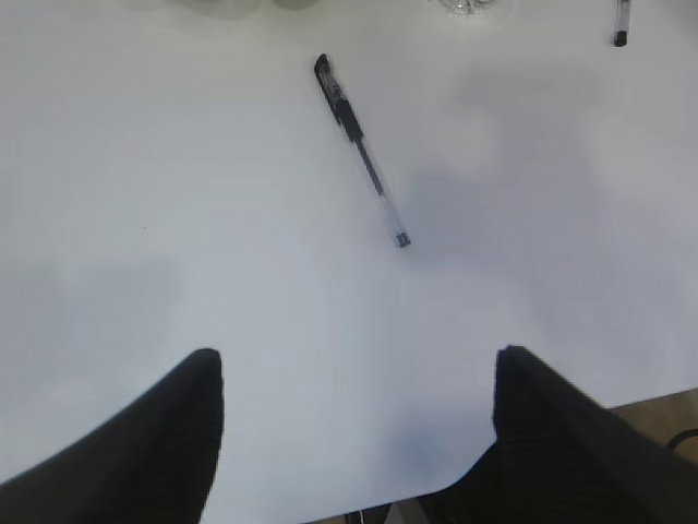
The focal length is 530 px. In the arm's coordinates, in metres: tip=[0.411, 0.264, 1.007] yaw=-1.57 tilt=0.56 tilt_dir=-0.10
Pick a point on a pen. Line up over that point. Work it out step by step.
Pen: pixel (338, 100)
Going straight down, the gripper lands at: (331, 360)
Gap right in the image ≈ 0.002 m
Gap up in the image ≈ 0.181 m
Image right, in the arm's axes = (cos(yaw), sin(yaw)) = (cos(-1.57), sin(-1.57)) = (0.001, -1.000)
Image up, in the arm's axes = (-sin(yaw), cos(yaw)) = (1.000, 0.001)
Move = gap right · image right + gap up · image up = 0.002 · (0.001, -1.000) + 0.181 · (1.000, 0.001) = (0.181, -0.002) m
Target = tip + move = (0.411, 0.264) + (0.181, -0.002) = (0.592, 0.262) m
Length of the move = √(0.181² + (-0.002)²) = 0.181 m
Already lined up (within 0.02 m)? 0.181 ≥ 0.02, so no
